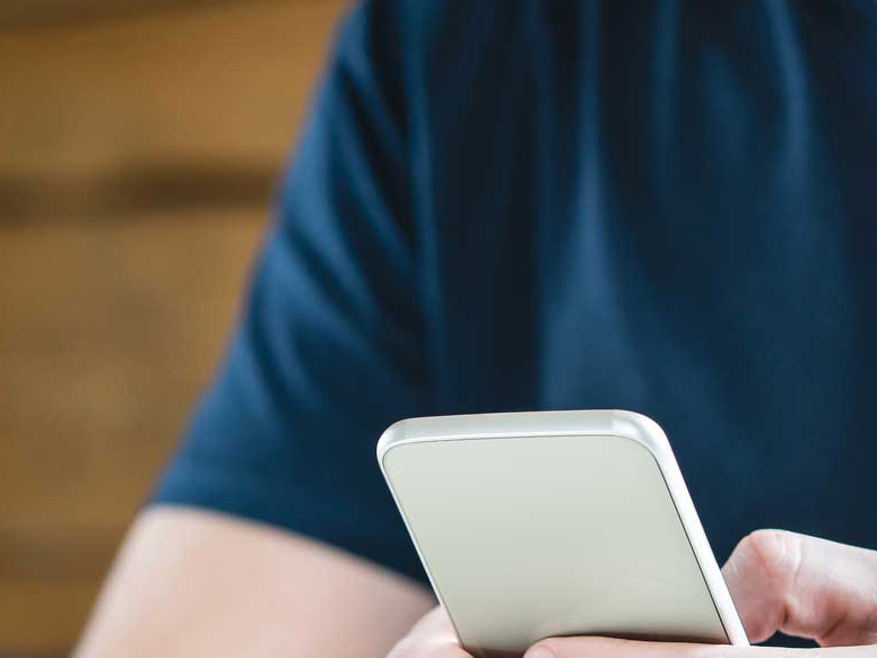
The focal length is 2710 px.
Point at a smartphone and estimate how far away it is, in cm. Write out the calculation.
Pixel: (556, 529)
Endpoints: (380, 465), (740, 618)
Span in pixels = sqrt((740 - 380)^2 + (618 - 465)^2) = 391 px
Real span ≈ 9.5 cm
Distance from the camera = focal length * real span / span in pixels = 2710 * 9.5 / 391 = 65.8 cm
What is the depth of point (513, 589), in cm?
68.0
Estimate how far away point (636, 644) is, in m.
0.68
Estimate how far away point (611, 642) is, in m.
0.68
